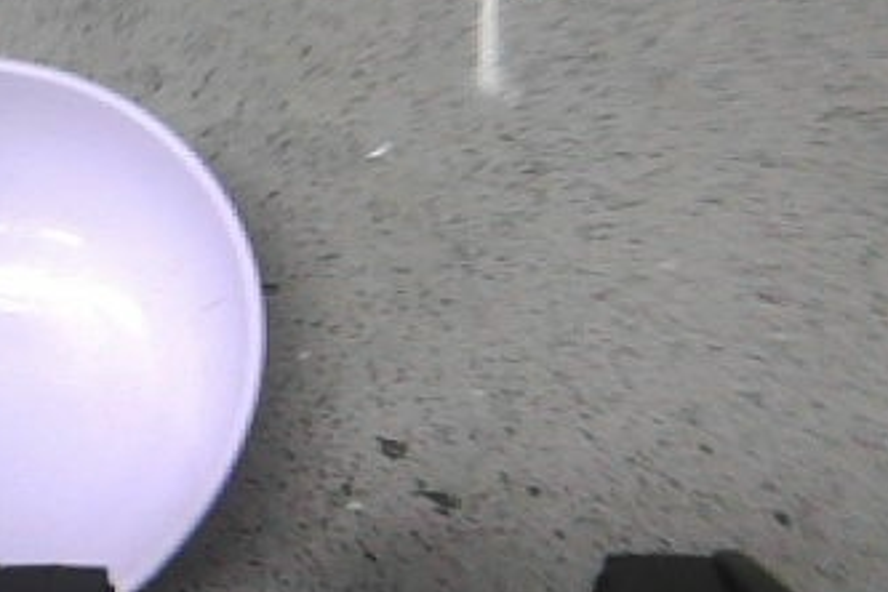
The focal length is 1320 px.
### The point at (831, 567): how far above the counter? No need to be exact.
roughly 0cm

